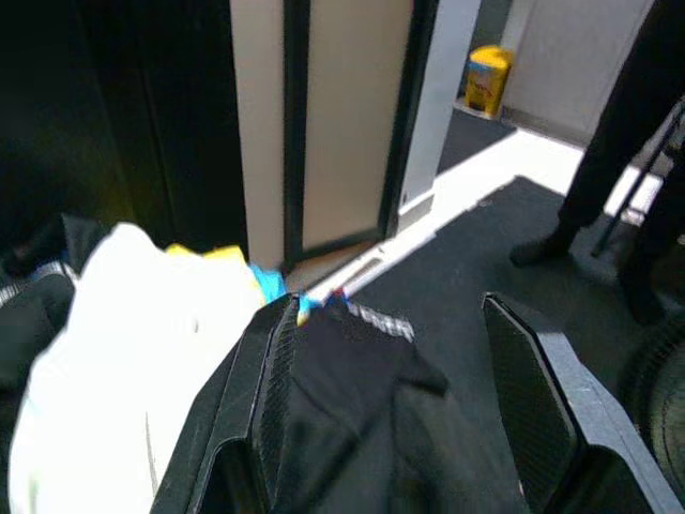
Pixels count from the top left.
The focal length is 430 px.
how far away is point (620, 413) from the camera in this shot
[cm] 6.9
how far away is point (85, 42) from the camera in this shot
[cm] 30.7
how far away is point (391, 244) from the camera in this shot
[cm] 119.6
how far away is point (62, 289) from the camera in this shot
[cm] 23.7
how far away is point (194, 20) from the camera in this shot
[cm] 35.9
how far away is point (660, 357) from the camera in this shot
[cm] 44.9
